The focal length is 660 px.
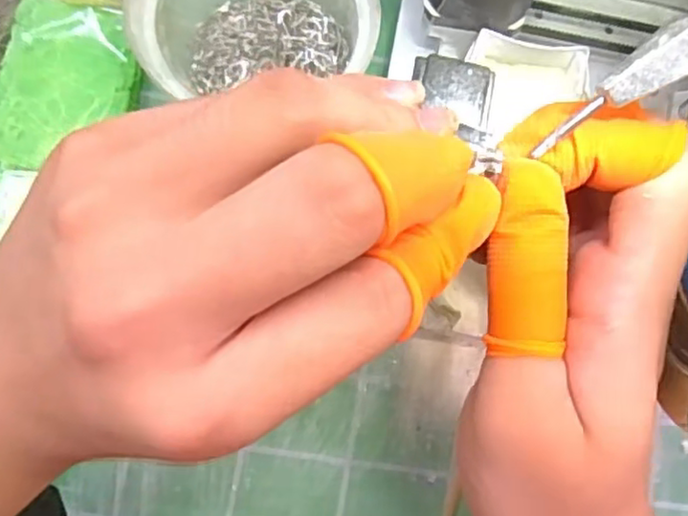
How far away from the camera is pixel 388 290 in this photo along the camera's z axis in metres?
0.135

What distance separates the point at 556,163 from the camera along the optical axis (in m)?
0.165

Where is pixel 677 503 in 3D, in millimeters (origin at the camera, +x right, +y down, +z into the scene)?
(157, 115, 288)

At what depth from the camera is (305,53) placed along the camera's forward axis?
303 millimetres

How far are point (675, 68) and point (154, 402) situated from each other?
135 mm

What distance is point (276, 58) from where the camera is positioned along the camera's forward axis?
0.989 ft

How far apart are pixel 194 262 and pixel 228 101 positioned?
3.5 centimetres

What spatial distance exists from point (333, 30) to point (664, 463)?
0.837 ft

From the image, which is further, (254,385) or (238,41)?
(238,41)

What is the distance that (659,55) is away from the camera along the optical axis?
147mm

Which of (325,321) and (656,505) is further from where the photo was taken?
(656,505)

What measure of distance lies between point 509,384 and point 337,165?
0.080 m

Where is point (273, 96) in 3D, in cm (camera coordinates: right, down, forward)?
(-1.3, -3.2, 13.6)

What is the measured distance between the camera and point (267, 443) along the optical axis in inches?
11.75

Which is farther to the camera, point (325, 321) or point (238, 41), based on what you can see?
point (238, 41)

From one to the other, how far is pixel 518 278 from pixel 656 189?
4.1 cm

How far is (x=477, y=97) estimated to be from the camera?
0.194 m

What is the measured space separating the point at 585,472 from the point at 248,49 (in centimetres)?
22.9

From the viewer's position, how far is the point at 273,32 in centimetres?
30.7

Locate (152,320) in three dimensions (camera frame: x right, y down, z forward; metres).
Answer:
(-0.034, 0.012, 0.125)

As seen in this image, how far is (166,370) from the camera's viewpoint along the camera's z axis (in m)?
0.129
